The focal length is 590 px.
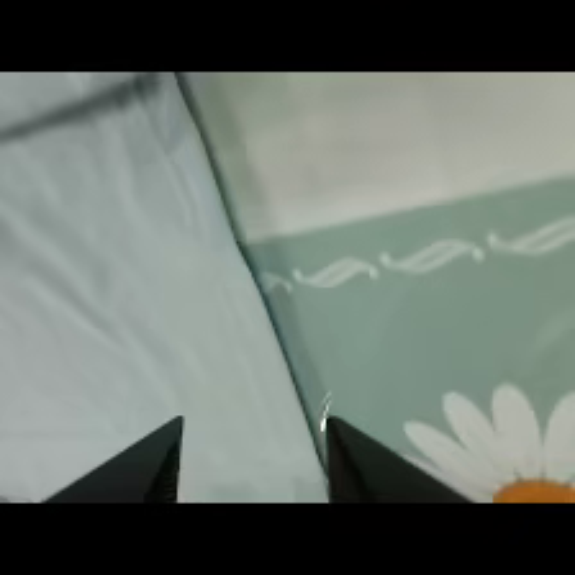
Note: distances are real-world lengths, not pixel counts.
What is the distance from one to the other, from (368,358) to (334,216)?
0.058 meters

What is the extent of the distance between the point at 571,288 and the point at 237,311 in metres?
0.125

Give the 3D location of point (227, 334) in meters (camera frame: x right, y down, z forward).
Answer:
(-0.010, 0.007, 0.260)

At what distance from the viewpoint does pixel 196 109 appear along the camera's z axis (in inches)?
8.44

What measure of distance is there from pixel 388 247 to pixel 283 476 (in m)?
0.134

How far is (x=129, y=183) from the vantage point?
24.5 cm

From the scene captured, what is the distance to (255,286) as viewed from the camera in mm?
240

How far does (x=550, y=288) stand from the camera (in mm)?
185

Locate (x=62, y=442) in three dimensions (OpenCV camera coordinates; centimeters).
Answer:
(-11.7, 7.8, 37.0)

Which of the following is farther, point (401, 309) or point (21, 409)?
point (21, 409)

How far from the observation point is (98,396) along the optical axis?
1.075 ft

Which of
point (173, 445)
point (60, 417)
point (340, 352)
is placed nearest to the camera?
point (173, 445)

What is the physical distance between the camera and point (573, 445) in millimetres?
206

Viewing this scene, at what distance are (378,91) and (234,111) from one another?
0.052m

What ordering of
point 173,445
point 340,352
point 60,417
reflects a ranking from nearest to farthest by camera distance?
point 173,445 → point 340,352 → point 60,417

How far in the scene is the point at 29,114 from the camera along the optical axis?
25.3cm

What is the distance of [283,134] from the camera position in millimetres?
203

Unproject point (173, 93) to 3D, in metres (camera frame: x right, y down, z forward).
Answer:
(-0.028, -0.083, 0.216)

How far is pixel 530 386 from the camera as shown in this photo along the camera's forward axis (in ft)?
0.667

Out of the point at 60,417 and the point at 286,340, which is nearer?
the point at 286,340

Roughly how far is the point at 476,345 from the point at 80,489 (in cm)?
14.0

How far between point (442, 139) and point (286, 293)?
3.29 inches
